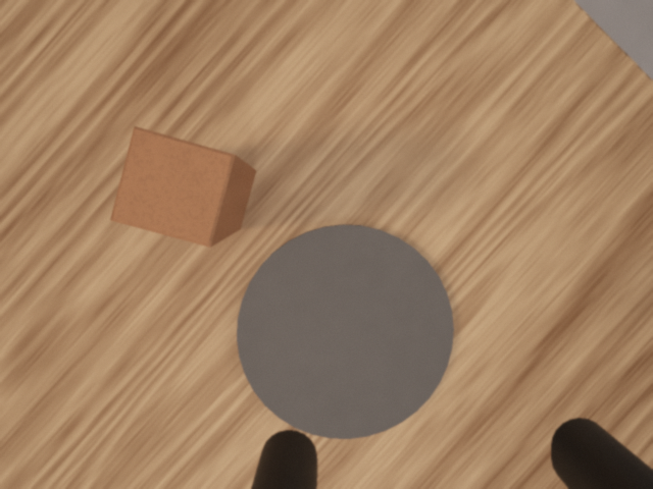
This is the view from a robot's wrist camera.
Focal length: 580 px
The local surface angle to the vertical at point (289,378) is 90°.
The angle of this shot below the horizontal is 84°.
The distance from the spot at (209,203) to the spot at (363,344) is 126 millimetres.
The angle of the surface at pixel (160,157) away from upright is 90°.
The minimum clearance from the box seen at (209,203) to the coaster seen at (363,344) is 18 millimetres.
